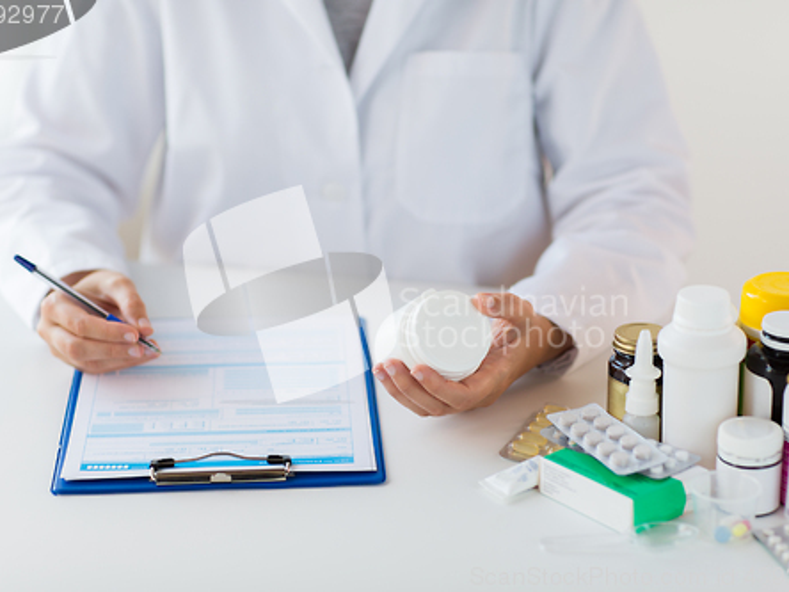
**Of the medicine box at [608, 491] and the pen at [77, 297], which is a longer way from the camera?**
The pen.

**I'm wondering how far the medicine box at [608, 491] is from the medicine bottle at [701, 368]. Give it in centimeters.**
10.0 cm.

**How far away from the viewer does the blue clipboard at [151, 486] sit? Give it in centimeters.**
86.5 cm.

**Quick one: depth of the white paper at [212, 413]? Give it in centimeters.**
94.3 cm.

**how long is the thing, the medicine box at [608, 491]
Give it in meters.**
0.096 m.

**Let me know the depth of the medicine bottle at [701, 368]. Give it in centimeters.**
81.8 cm.

